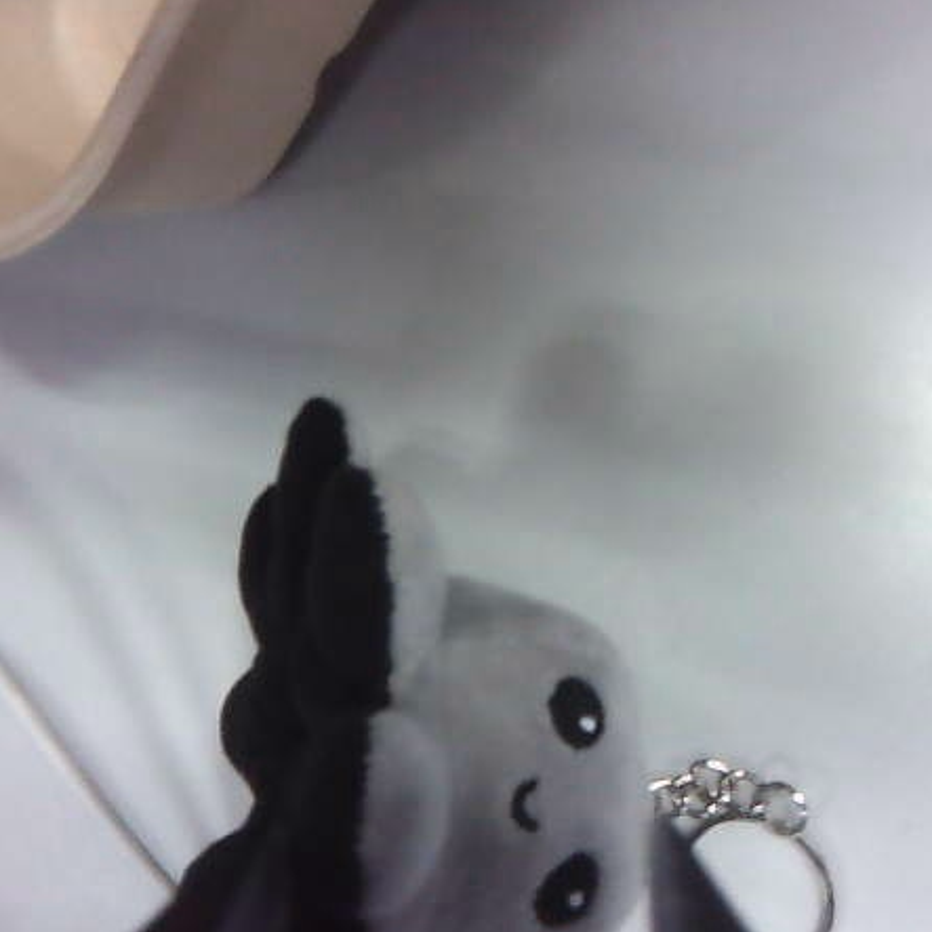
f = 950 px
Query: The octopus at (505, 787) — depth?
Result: 11 cm.
